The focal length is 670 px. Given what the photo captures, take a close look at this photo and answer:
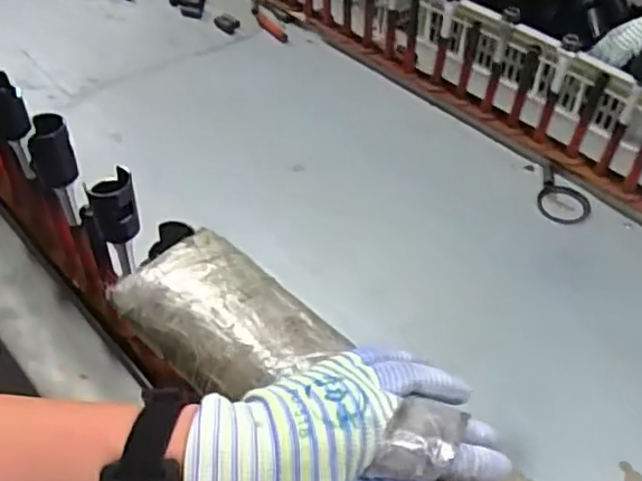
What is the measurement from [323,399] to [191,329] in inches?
5.12

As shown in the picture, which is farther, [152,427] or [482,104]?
[482,104]

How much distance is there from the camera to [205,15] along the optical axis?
4.591 feet

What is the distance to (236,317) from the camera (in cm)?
42.9

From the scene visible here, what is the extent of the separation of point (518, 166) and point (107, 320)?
0.654 meters

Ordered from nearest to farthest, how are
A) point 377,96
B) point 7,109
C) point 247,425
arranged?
1. point 247,425
2. point 7,109
3. point 377,96

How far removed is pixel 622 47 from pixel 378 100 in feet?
1.387

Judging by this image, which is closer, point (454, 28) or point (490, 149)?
point (490, 149)

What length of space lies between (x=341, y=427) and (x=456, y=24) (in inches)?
41.93

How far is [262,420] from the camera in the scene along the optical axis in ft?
1.065

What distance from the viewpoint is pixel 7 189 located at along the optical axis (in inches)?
37.49

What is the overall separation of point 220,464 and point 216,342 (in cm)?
11.5

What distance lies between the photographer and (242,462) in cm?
31.4

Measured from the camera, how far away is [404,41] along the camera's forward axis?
1.271 metres

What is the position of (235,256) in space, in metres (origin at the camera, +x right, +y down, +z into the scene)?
(-0.060, 0.011, 0.470)

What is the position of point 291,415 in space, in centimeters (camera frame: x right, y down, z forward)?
(-1.4, 8.4, 32.4)

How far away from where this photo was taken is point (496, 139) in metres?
1.088

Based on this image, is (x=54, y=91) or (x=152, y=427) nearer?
(x=152, y=427)

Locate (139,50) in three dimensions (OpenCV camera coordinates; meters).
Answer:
(-0.354, -0.370, 1.313)

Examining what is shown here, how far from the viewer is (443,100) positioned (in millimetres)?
1166

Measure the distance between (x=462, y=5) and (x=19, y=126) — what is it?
78.5 cm

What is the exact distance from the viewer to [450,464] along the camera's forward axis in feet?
1.068

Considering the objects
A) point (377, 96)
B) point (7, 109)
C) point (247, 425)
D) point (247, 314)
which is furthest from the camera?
point (377, 96)
